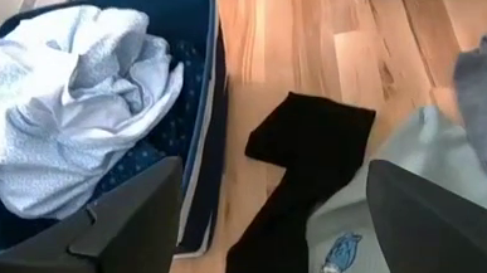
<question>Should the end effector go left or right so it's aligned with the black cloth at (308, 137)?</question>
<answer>With respect to the fingers, the black cloth at (308, 137) is located on the right.</answer>
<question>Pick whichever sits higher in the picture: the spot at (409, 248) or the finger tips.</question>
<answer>The finger tips are higher in the picture.</answer>
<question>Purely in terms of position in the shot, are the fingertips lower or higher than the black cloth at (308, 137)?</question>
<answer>In the shot, the fingertips appear lower than the black cloth at (308, 137).</answer>
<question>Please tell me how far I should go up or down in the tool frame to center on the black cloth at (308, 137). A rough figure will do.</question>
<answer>In the tool frame, the vertical correction needed to align with the black cloth at (308, 137) is 4in down.</answer>
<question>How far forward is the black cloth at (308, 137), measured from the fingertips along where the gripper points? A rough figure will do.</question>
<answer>The along-axis distance from the fingertips to the black cloth at (308, 137) works out to 11in.</answer>
